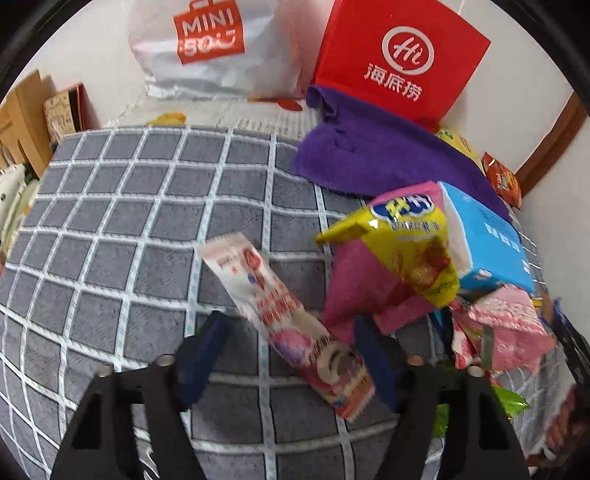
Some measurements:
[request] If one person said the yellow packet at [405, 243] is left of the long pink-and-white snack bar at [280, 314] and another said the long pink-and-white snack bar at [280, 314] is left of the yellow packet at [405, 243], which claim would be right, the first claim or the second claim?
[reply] The second claim.
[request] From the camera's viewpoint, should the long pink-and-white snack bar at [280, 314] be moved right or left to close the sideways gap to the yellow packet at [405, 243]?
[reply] Right.
